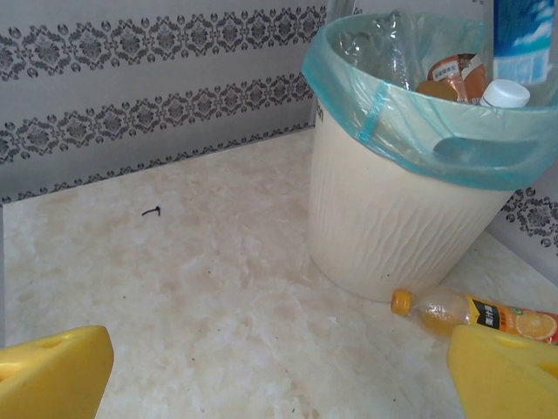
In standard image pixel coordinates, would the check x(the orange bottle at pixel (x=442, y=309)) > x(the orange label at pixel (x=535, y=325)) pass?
No.

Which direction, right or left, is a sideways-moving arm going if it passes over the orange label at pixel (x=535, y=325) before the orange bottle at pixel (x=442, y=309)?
Left.

